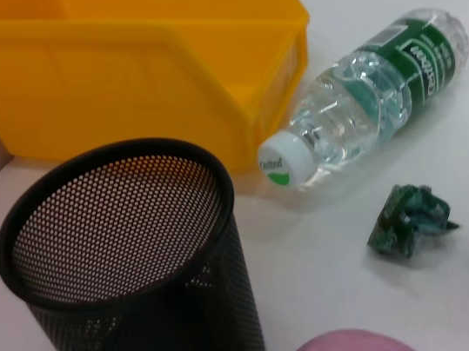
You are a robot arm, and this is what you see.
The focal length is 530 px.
To reach the bottle @ <371, 108>, the yellow trash can @ <137, 64> would have to move horizontally in the image, toward the right.
If the yellow trash can @ <137, 64> were picked up and set down at the green plastic wad @ <408, 218>, it would have traveled across the image to the right.
The vertical direction in the picture that takes the bottle @ <371, 108> to the green plastic wad @ <408, 218> is down.
Considering only the image's vertical axis, the way the green plastic wad @ <408, 218> lies from the yellow trash can @ <137, 64> is down.
